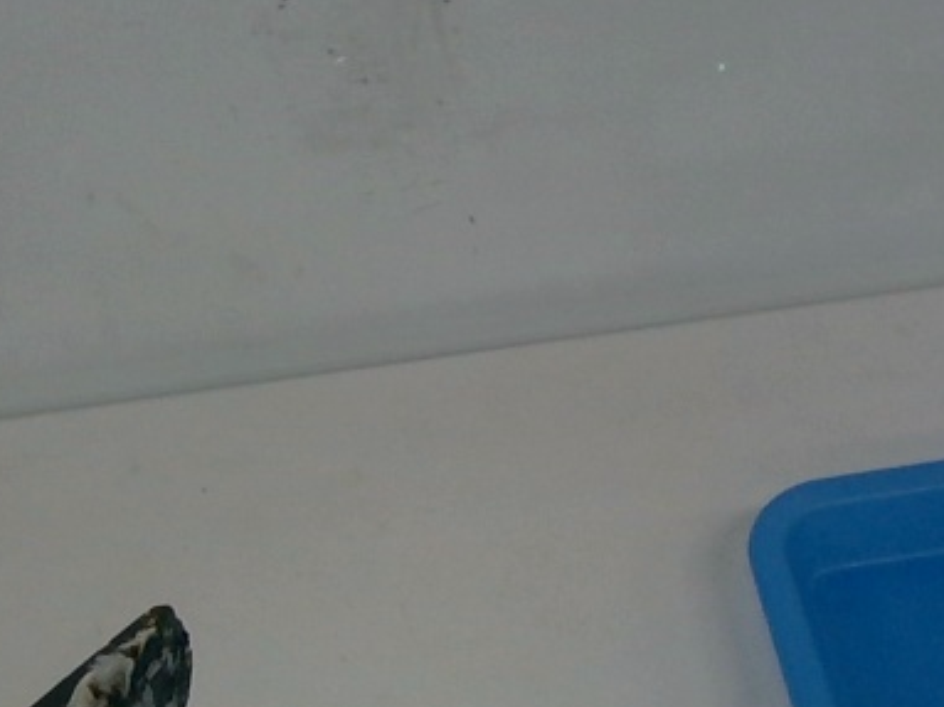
In this image, is the shallow blue tray less than 160 millimetres from the tips of the fingers?
A) No B) Yes
Answer: A)
